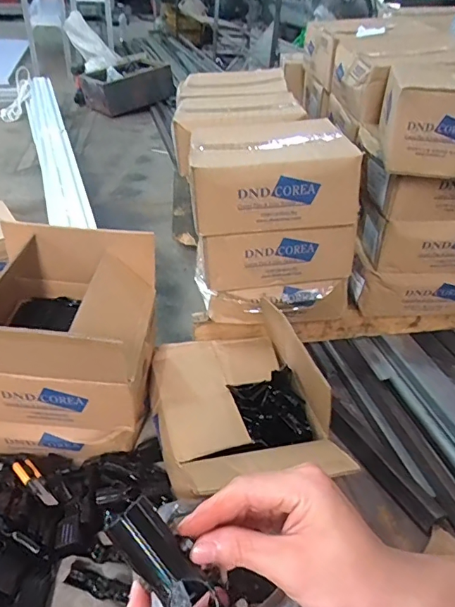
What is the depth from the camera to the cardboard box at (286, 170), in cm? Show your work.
Edges: (189, 184), (361, 169)
Physical size across the view ~ 33.6 cm
Apparent size = sqrt((361 - 189)**2 + (184 - 169)**2) = 173 px
Focal length ~ 460 px
Depth = focal length * physical size / apparent size = 460 * 33.6 / 173 = 89.3 cm
